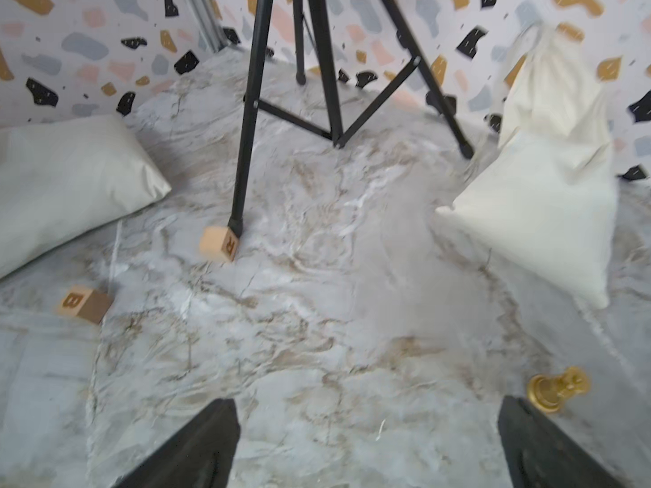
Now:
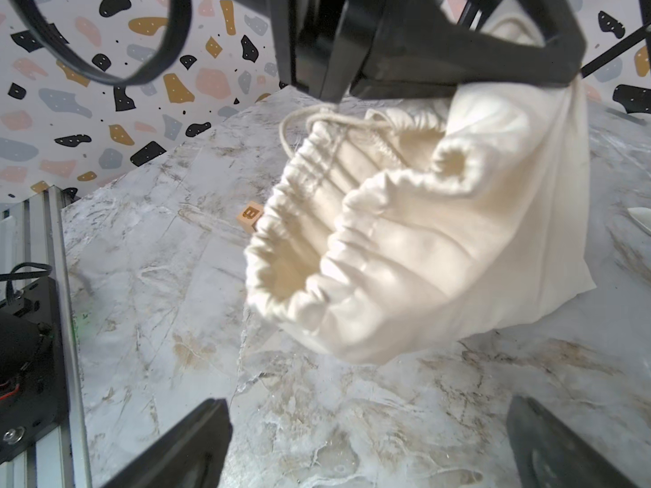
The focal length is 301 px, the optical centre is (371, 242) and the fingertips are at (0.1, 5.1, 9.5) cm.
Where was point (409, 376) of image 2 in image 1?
[277, 419]
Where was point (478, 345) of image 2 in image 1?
[335, 366]
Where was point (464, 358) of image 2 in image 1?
[325, 382]
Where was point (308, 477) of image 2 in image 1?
out of view
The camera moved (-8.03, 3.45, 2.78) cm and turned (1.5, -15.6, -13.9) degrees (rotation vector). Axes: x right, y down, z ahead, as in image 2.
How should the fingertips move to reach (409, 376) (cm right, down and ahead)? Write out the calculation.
Match in image 1: (277, 419)
Lens distortion: small
With the camera's turn undone = (277, 419) rotated by (-1.5, 15.6, 13.9) degrees = (322, 401)
Disparity in x = 322 - 409 = -87 px
Pixels from centre = 322 - 371 = -49 px
Depth = (focal length * move right - pixels from centre * move ahead) / disparity = (301 * (-8.03) - (-49) * 2.78) / (-87) = (-2417.03 - (-136.22)) / (-87) = -2280.81 / (-87) = 26.2 cm
Right of the camera ~ 3.3 cm
Down from the camera ~ 10.9 cm
Offset = (right, down, depth) - fingertips = (3.3, 10.9, 26.2) - (0.1, 5.1, 9.5) = (3.2, 5.8, 16.7) cm
Between the fingers? no
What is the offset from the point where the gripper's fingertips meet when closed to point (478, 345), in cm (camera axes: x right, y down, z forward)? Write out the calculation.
Match in image 1: (335, 366)
Lens distortion: small
With the camera's turn undone = (335, 366) rotated by (-1.5, 15.6, 13.9) degrees = (387, 372)
Disparity in x = 387 - 478 = -91 px
Pixels from centre = 387 - 371 = 16 px
Depth = (focal length * move right - pixels from centre * move ahead) / disparity = (301 * (-8.03) - 16 * 2.78) / (-91) = (-2417.03 - 44.48) / (-91) = -2461.51 / (-91) = 27.0 cm
Right of the camera ~ 9.6 cm
Down from the camera ~ 8.7 cm
Offset = (right, down, depth) - fingertips = (9.6, 8.7, 27.0) - (0.1, 5.1, 9.5) = (9.5, 3.6, 17.5) cm
Between the fingers? no
